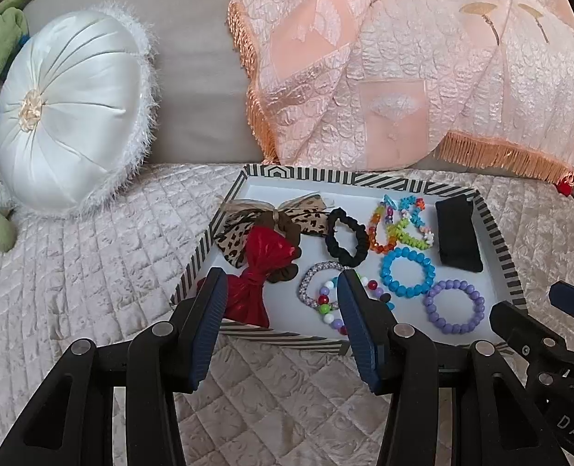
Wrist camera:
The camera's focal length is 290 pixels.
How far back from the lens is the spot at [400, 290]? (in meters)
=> 0.259 m
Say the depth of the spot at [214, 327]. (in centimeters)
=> 9.7 cm
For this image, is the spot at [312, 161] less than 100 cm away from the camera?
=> yep
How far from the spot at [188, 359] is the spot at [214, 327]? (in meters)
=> 0.026 m
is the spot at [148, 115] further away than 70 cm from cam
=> nope
